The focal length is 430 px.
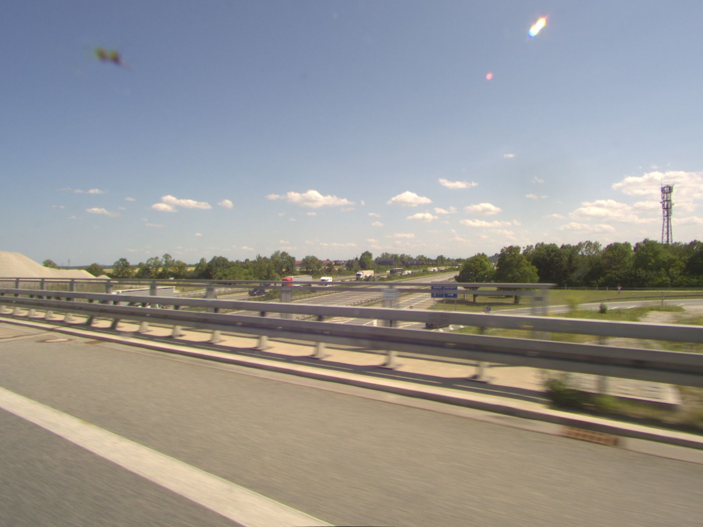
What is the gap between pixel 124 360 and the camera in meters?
7.30

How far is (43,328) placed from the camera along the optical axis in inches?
445

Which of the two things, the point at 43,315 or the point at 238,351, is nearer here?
the point at 238,351

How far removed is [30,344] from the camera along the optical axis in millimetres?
8790

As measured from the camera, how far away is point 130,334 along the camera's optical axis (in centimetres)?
968

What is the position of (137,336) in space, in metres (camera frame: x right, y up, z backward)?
(-4.70, -1.54, -9.32)

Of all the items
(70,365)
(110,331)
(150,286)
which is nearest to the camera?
(70,365)

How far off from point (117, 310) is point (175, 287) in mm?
1428

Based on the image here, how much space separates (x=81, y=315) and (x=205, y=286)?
18.8 feet

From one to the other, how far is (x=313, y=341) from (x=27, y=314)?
12.4 m

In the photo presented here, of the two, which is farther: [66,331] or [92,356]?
[66,331]

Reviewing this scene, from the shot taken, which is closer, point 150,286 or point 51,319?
point 150,286

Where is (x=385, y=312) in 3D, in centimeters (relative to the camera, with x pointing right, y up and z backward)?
(49, -68, -624)

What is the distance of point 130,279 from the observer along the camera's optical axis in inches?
480

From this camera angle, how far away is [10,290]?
14.7m

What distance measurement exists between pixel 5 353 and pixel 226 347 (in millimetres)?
4141

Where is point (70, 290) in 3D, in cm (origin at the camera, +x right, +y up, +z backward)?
(-955, -89, -1441)

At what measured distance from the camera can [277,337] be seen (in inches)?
280

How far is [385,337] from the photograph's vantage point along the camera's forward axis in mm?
6003

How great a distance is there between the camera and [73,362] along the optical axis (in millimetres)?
7129

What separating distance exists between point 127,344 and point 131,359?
1709 mm

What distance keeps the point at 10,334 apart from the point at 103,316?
2.24m

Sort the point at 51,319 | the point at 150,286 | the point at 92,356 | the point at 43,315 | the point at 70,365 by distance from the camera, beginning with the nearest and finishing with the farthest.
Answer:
the point at 70,365 → the point at 92,356 → the point at 150,286 → the point at 51,319 → the point at 43,315
